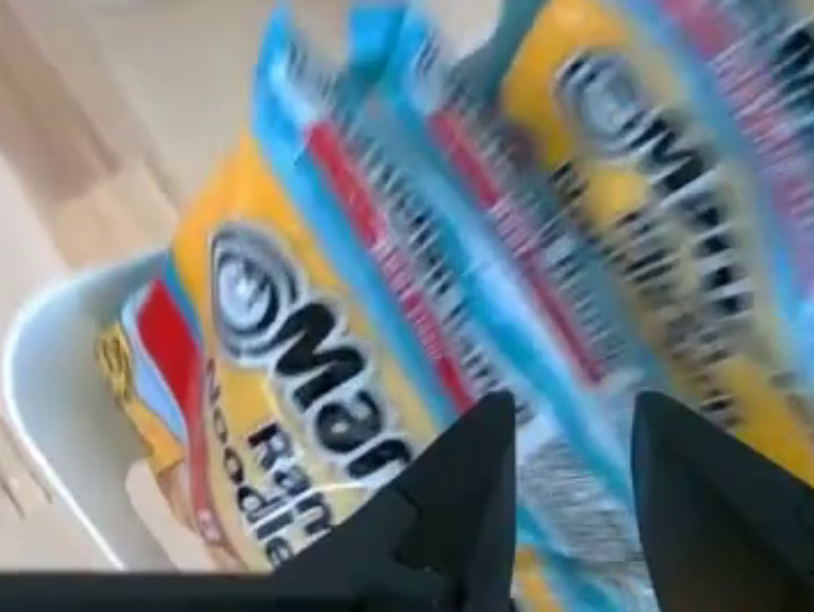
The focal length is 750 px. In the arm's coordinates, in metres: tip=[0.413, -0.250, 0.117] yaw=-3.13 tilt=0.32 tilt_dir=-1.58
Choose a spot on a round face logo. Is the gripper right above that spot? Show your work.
Round face logo: pixel (254, 274)
Going straight down, the gripper lands at: (569, 408)
Offset right in the picture ≈ -0.050 m
Offset up in the picture ≈ 0.023 m
Picture right, in the arm's axes = (cos(yaw), sin(yaw)) = (cos(-3.13), sin(-3.13)) = (-1.000, -0.012)
Picture up, in the arm's axes = (-sin(yaw), cos(yaw)) = (0.012, -1.000)
Move = offset right * picture right + offset up * picture up = -0.050 * (-1.000, -0.012) + 0.023 * (0.012, -1.000) = (0.050, -0.022) m
New position = tip + move = (0.413, -0.250) + (0.050, -0.022) = (0.463, -0.272) m
Length of the move = sqrt(0.050^2 + (-0.022)^2) = 0.055 m
Lined up (within 0.02 m)? 0.055 >= 0.02, so no
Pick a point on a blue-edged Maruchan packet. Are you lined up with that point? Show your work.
Blue-edged Maruchan packet: pixel (412, 247)
Going straight down, the gripper lands at: (569, 408)
Offset right in the picture ≈ -0.026 m
Offset up in the picture ≈ 0.026 m
Picture right, in the arm's axes = (cos(yaw), sin(yaw)) = (cos(-3.13), sin(-3.13)) = (-1.000, -0.012)
Picture up, in the arm's axes = (-sin(yaw), cos(yaw)) = (0.012, -1.000)
Move = offset right * picture right + offset up * picture up = -0.026 * (-1.000, -0.012) + 0.026 * (0.012, -1.000) = (0.026, -0.026) m
New position = tip + move = (0.413, -0.250) + (0.026, -0.026) = (0.439, -0.276) m
Length of the move = sqrt(0.026^2 + (-0.026)^2) = 0.037 m
Lined up (within 0.02 m)? 0.037 >= 0.02, so no
